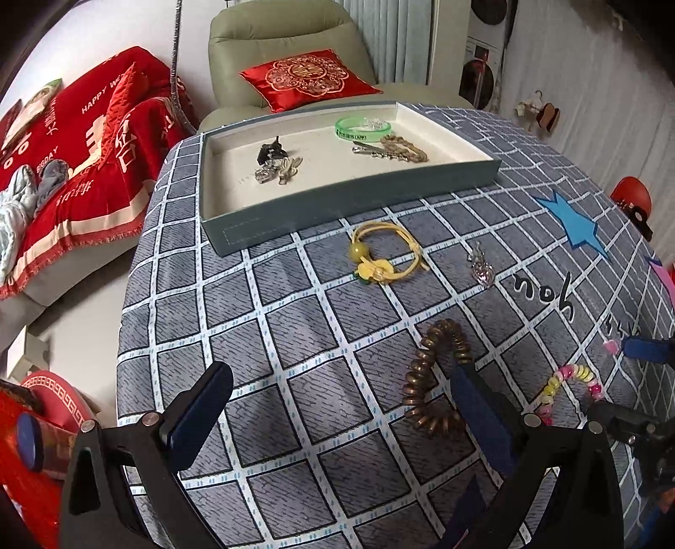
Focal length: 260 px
pixel (380, 204) camera depth = 20.3 cm
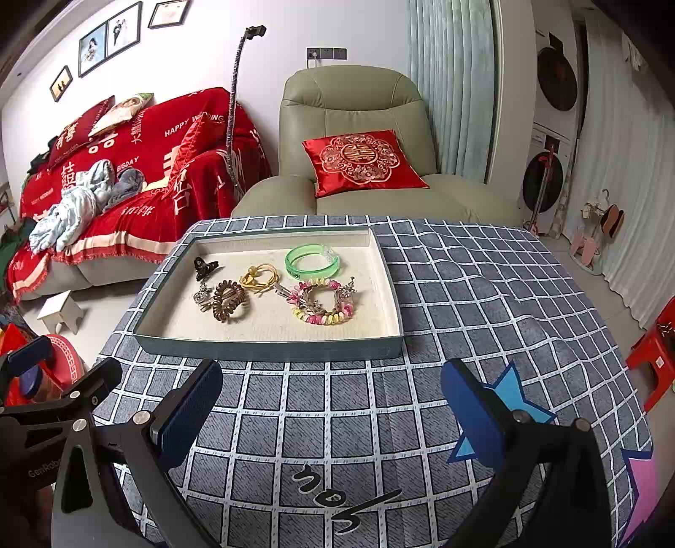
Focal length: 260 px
pixel (361, 130) camera depth = 104.2 cm
